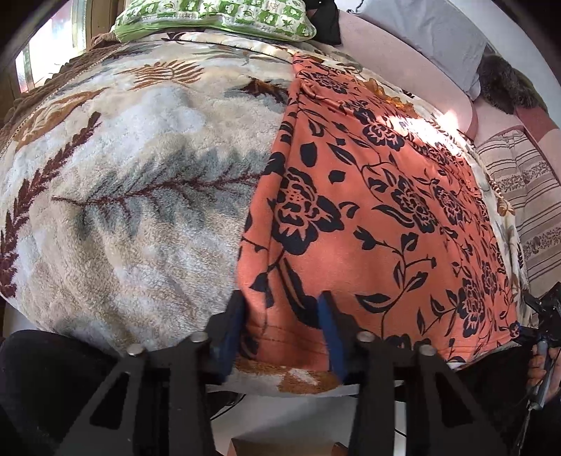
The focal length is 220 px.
[INFO] can see the fleece leaf-pattern blanket: yes
[INFO] larger camera distance the spot at (x=458, y=204) or the spot at (x=193, y=97): the spot at (x=458, y=204)
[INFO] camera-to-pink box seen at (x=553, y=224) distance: not in the image
